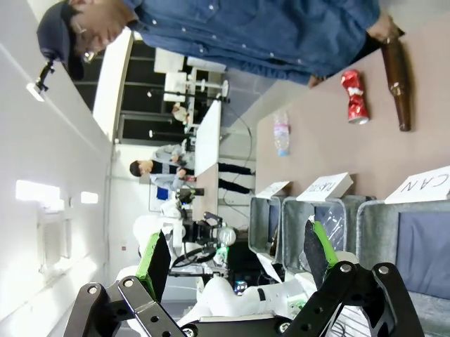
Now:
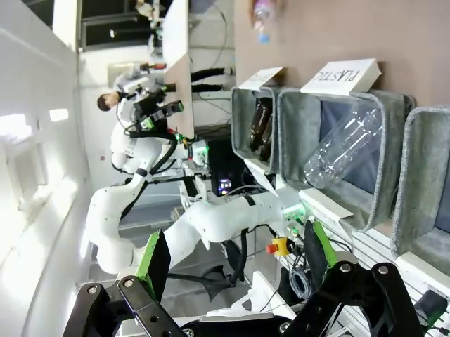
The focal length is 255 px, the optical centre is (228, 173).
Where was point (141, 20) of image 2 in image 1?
[176, 123]
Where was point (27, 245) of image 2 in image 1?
[40, 305]
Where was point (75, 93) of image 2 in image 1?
[107, 181]
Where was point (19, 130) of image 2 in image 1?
[52, 202]
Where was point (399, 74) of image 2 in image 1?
[365, 182]
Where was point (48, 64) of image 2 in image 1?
[86, 148]
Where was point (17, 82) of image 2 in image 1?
[58, 157]
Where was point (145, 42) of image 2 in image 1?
[178, 145]
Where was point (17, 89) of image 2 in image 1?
[56, 163]
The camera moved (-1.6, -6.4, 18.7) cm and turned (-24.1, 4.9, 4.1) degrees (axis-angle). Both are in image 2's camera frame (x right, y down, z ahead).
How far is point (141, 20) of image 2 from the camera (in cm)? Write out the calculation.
In image 1: (176, 123)
Lens distortion: too large to triangulate
Depth by eye ≈ 402.6 cm
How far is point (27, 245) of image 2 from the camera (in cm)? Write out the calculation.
In image 1: (40, 305)
Lens distortion: too large to triangulate
Depth by eye ≈ 179.9 cm
